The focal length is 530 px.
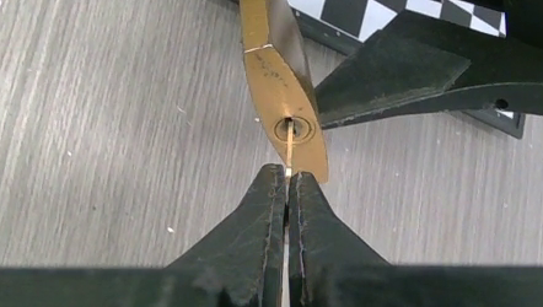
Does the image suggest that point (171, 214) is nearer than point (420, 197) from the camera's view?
Yes

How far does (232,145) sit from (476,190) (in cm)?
23.7

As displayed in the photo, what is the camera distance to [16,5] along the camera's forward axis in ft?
1.01

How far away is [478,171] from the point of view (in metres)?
0.47

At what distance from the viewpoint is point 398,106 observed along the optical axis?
0.21 metres

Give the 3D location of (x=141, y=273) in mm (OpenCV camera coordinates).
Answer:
(-8, 8, 36)

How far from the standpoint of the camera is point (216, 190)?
361 millimetres

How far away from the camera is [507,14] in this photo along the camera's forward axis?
20.1 centimetres

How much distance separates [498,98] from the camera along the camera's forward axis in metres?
0.20

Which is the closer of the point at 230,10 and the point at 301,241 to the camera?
the point at 301,241

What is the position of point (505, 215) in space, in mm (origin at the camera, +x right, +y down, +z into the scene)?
(218, 58, 487)

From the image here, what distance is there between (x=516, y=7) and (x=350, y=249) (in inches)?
5.90

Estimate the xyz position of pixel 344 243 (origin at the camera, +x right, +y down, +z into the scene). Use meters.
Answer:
(0.013, 0.016, 0.093)

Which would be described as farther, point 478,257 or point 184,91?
point 478,257

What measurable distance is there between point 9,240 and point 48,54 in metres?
0.11

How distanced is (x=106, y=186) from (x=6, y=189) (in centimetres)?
5.4

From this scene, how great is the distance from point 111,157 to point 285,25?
19.2cm

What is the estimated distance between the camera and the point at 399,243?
430 millimetres

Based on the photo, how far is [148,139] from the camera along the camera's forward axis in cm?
34.1

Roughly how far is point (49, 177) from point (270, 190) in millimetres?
229

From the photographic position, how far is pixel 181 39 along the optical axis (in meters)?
0.35

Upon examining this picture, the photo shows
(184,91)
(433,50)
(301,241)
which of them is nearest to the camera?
(301,241)

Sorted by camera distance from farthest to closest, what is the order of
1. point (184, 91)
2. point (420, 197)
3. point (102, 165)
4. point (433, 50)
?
point (420, 197), point (184, 91), point (102, 165), point (433, 50)
